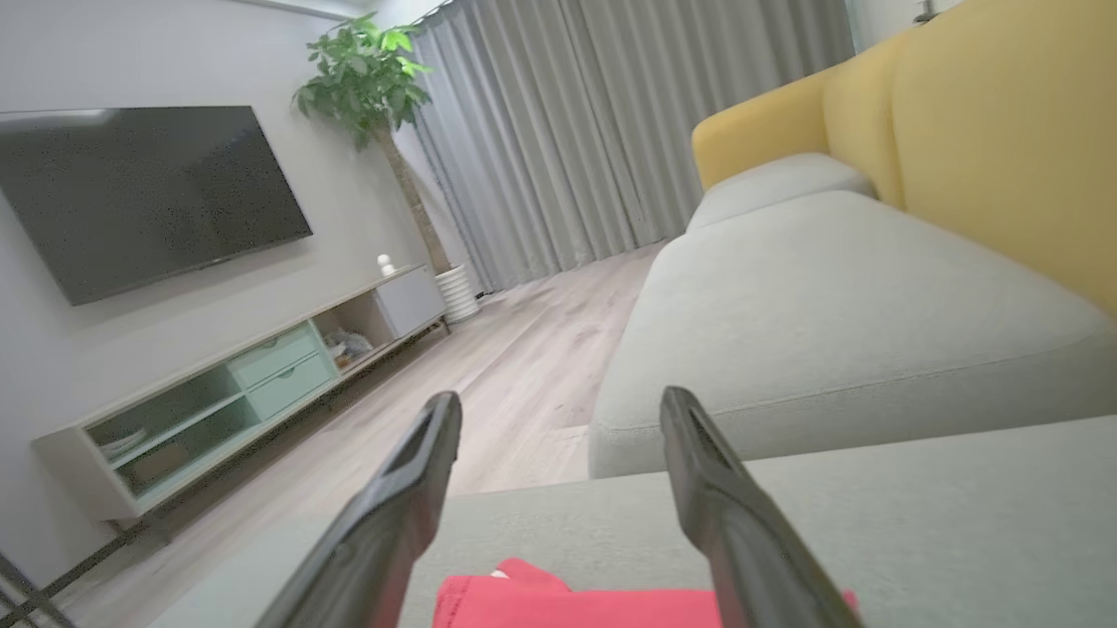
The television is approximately 0.71 m in width.
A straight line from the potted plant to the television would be 1.43 m long.
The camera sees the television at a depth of 1.99 m.
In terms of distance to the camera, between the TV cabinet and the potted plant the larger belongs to the potted plant.
